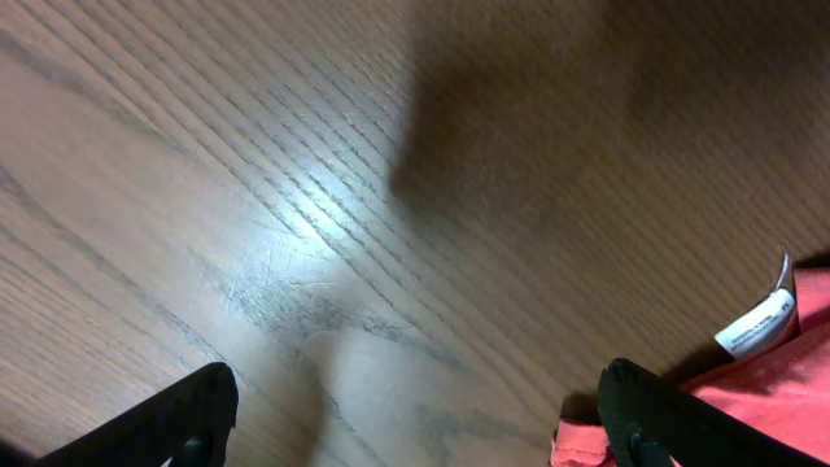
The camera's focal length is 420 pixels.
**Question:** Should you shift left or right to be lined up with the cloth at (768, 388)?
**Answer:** right

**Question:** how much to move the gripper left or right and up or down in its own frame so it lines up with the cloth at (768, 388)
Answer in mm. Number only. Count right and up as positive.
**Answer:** [130, -46]

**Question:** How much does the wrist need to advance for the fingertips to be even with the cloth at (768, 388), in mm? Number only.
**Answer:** 43

